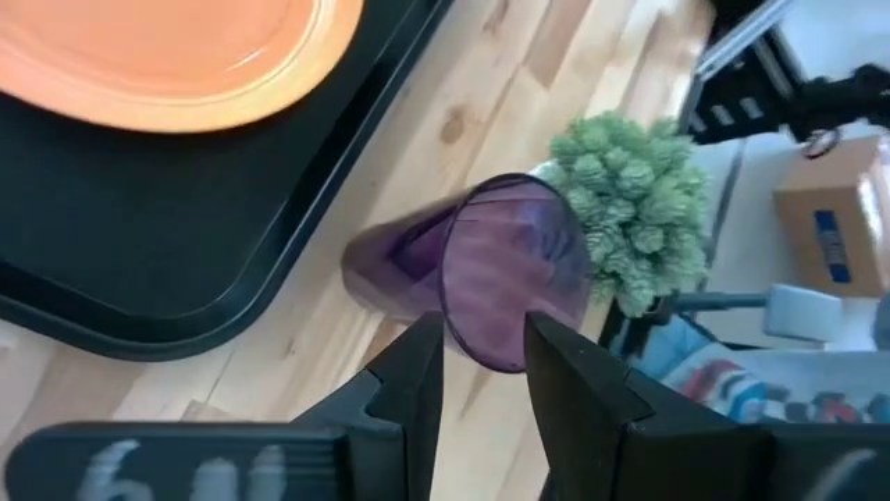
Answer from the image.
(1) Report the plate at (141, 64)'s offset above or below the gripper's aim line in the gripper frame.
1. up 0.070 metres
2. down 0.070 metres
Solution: 1
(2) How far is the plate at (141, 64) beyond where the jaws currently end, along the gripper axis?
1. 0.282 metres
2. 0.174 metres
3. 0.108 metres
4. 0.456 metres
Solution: 2
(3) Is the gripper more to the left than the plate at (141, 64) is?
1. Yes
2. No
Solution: 2
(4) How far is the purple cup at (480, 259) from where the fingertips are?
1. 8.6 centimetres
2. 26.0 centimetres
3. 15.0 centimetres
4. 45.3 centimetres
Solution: 1
